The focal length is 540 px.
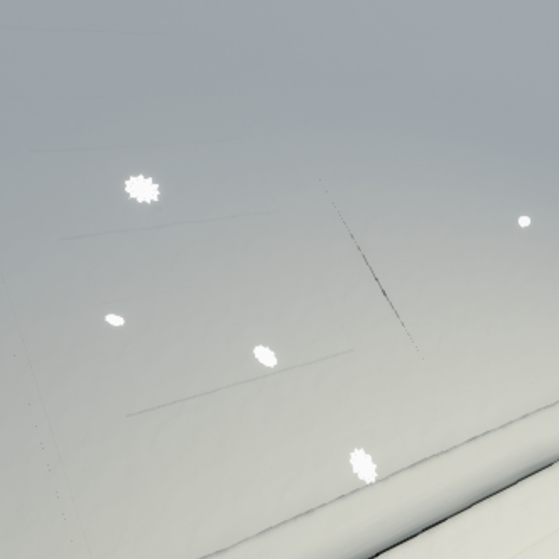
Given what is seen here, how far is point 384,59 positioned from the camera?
697 centimetres

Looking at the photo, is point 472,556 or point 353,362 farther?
point 353,362

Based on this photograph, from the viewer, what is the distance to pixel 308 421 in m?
3.74

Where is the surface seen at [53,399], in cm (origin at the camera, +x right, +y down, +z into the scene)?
(-139, 74, 311)

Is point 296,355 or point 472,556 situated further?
point 296,355

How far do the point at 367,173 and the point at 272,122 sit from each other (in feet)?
3.41

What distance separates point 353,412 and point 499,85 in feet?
18.2

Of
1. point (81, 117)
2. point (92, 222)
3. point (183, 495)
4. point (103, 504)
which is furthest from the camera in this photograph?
point (81, 117)

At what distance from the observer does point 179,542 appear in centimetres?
292

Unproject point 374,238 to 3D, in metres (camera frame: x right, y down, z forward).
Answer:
(0.82, -0.32, 5.10)

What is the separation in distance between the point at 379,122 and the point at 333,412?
3.52m

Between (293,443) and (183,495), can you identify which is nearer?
(183,495)

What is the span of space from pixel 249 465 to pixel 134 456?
2.45ft

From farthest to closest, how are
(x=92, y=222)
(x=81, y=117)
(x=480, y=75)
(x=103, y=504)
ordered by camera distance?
(x=480, y=75) > (x=81, y=117) > (x=92, y=222) > (x=103, y=504)

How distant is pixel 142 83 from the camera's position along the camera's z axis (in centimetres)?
506

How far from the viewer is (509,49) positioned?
8.46 metres

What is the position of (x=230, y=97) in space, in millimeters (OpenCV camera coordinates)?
(-505, -1684, 5451)

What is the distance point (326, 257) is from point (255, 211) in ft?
2.35

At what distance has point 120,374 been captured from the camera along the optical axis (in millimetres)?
3375

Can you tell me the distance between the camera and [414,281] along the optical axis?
5.00m

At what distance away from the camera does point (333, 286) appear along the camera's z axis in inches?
181

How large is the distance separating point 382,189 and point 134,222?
2544mm

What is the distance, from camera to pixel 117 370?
338 centimetres
